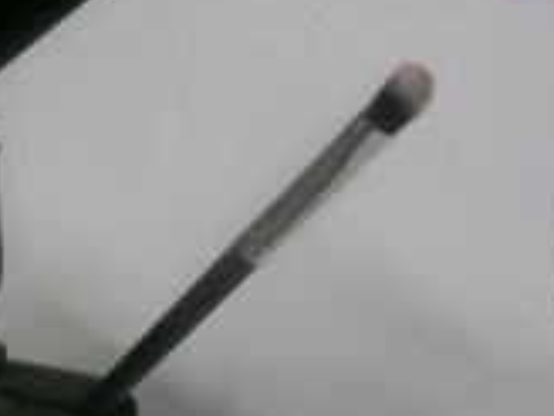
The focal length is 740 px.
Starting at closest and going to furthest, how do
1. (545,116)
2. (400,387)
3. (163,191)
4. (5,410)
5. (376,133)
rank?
1. (376,133)
2. (5,410)
3. (400,387)
4. (545,116)
5. (163,191)

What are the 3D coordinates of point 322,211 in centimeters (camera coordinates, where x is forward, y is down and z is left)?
(36.3, 0.1, -2.1)

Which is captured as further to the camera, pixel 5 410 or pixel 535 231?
pixel 535 231

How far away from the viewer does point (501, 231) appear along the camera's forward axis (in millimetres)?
334

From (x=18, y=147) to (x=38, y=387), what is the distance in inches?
10.86

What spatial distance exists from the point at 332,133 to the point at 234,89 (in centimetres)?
7.6

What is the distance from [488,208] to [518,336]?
0.214 feet

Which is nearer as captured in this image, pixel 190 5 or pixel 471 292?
pixel 471 292

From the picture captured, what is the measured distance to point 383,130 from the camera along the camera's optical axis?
14.2 centimetres

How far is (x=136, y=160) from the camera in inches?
16.46

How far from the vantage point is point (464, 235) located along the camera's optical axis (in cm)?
33.8

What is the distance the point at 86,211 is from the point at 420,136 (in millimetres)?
183

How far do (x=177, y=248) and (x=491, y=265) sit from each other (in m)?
0.147

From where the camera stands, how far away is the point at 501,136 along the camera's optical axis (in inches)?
14.54

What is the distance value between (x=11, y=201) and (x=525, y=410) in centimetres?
29.0

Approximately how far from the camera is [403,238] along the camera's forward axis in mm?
343

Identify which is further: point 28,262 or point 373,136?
point 28,262

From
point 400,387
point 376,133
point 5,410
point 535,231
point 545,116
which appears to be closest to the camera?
point 376,133

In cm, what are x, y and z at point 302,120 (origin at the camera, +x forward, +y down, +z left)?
(40.8, -4.9, -1.3)

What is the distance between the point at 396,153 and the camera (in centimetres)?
37.7

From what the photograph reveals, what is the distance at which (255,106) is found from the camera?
1.396 feet

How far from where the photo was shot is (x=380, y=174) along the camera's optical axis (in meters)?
0.370

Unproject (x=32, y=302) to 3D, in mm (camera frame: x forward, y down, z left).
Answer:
(366, 48, 123)
